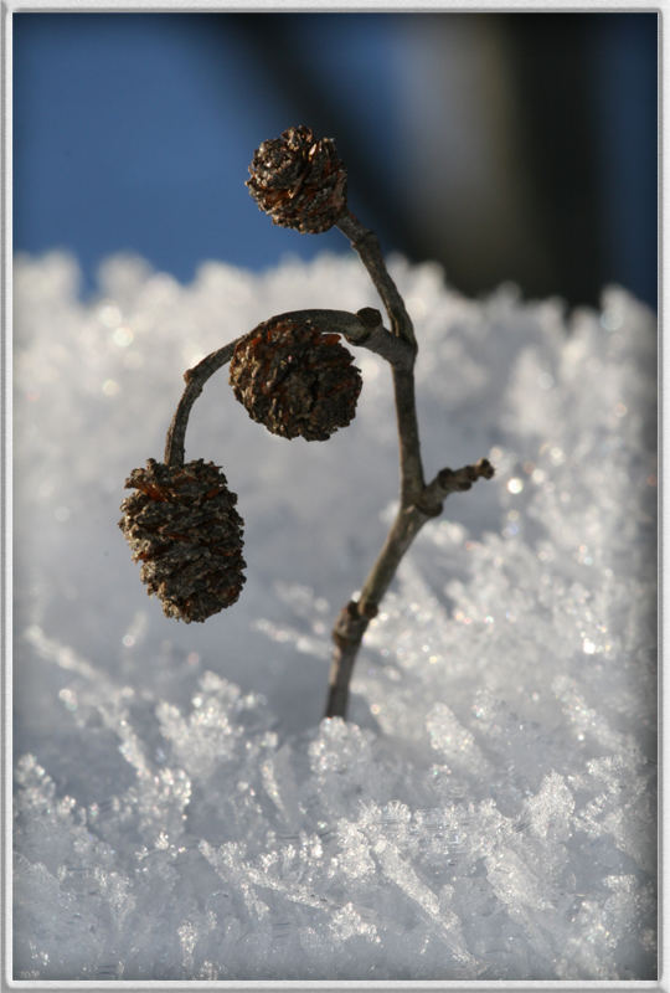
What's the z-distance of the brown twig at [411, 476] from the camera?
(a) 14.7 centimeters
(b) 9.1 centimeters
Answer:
(a) 14.7 centimeters
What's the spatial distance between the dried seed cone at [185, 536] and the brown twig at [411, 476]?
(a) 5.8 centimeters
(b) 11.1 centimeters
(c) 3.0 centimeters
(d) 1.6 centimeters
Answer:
(c) 3.0 centimeters
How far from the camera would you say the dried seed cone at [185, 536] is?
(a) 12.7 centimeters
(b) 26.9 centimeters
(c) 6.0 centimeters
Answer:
(a) 12.7 centimeters
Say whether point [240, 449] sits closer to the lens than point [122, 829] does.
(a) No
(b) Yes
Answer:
(a) No
